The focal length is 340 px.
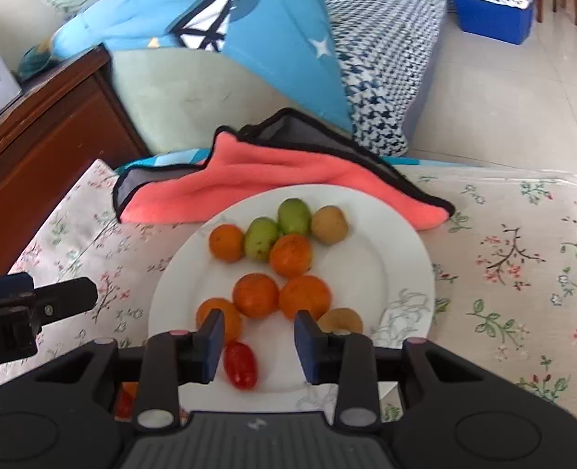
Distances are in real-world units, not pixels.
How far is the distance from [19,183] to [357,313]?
393 millimetres

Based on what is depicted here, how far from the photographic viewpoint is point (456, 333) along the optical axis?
0.634 ft

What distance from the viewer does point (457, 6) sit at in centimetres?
119.2

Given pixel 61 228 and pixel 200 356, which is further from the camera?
pixel 61 228

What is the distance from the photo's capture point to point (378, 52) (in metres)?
0.47

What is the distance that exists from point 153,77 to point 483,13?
4.986 feet

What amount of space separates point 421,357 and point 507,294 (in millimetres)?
167

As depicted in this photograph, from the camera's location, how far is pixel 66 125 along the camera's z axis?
359 mm

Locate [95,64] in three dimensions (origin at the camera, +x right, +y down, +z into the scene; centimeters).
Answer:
(-25.0, -22.7, 36.2)

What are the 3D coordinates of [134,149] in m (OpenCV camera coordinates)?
(-0.231, -0.130, 0.472)

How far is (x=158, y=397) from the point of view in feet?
0.20

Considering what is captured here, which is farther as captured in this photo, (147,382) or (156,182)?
(156,182)

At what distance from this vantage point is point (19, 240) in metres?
0.32

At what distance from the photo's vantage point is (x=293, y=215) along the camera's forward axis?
258 mm

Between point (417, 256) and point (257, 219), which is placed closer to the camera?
point (417, 256)

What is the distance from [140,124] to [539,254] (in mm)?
513

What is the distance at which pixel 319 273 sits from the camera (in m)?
0.24

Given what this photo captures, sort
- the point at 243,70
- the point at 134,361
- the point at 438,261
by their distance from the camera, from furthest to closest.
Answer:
the point at 243,70 → the point at 438,261 → the point at 134,361

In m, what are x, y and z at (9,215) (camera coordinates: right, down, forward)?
(-0.328, -0.024, 0.308)

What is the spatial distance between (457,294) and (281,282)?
12.5 cm

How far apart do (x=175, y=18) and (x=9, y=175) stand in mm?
262

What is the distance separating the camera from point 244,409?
0.18 meters

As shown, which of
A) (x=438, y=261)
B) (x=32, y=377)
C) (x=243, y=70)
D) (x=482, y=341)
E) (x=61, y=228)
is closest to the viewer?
(x=32, y=377)
